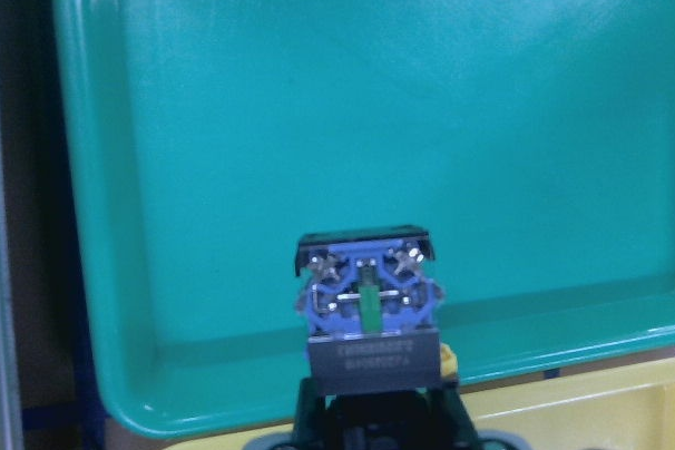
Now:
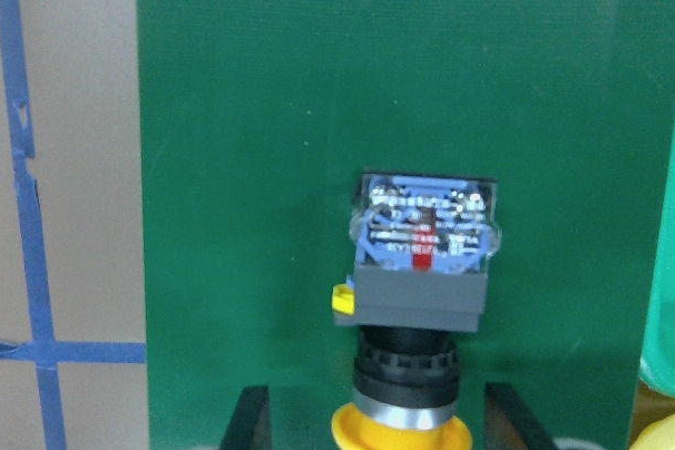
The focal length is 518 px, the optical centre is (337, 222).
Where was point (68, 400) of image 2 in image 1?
out of view
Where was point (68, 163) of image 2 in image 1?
out of view
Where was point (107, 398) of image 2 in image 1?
out of view
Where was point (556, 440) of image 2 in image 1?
on the gripper
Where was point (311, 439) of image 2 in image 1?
out of view
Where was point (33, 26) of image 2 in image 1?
out of view
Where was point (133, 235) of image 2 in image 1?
out of view
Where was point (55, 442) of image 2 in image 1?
out of view
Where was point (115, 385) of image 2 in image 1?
out of view
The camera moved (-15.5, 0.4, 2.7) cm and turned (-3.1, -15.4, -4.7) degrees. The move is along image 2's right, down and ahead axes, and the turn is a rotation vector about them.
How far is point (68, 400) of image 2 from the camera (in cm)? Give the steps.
Match in image 1: out of view, so can't triangulate
Depth by eye ≈ 24.1 cm
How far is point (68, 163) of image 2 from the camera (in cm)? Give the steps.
Match in image 1: out of view, so can't triangulate
Depth by eye ≈ 22.1 cm
